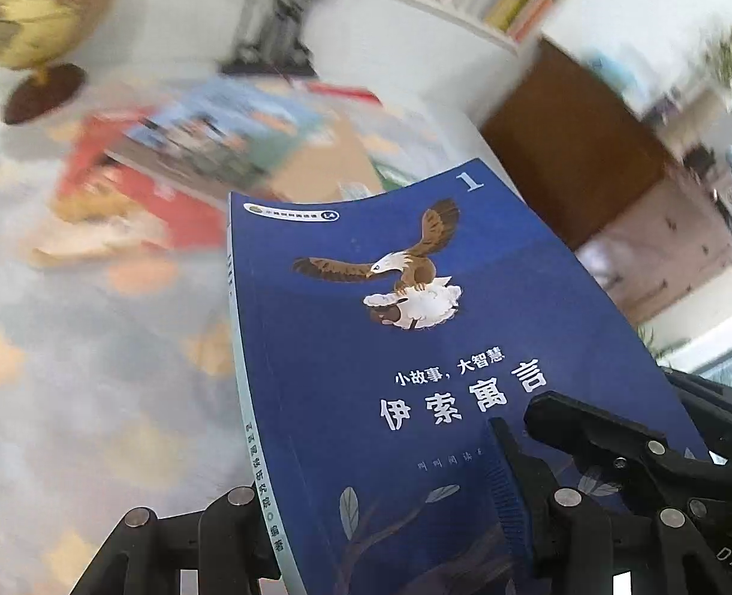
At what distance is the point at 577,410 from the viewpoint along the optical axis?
0.340 ft

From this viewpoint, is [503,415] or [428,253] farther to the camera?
[428,253]

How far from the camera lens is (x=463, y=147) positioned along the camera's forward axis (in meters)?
0.55

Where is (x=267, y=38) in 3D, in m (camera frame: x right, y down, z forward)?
(-0.151, -0.374, 0.421)

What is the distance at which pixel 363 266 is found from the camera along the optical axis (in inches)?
6.77

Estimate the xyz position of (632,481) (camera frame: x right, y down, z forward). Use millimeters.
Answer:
(82, 56, 82)

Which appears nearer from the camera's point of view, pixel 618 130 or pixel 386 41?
pixel 618 130

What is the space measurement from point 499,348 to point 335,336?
0.223 feet

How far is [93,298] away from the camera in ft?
0.69

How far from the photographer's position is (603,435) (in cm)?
9.7

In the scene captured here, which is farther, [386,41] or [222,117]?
[386,41]

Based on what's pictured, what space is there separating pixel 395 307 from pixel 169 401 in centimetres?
15.4

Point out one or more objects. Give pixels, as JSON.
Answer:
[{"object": "pale patterned cloth", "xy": [79, 381]}]

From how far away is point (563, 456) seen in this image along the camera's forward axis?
0.11 meters

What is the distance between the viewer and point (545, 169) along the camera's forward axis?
22.35 inches

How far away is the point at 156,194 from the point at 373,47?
438mm

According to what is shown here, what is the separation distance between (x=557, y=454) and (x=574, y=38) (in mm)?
771

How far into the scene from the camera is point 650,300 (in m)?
0.97
